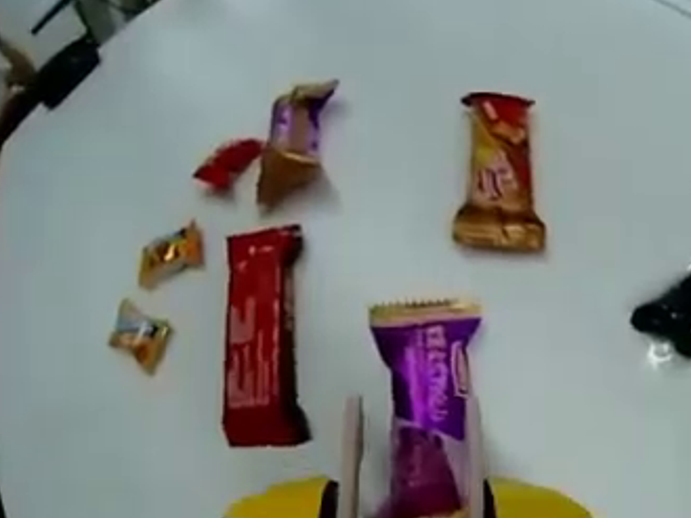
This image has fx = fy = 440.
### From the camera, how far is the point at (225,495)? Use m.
about 0.131 m

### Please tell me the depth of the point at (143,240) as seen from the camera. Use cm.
about 21.0 cm

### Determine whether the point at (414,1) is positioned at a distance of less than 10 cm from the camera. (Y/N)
N

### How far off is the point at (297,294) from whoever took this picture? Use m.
about 0.160 m

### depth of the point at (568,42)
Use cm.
about 18.2 cm

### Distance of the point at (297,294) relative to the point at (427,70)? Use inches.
about 5.0 in

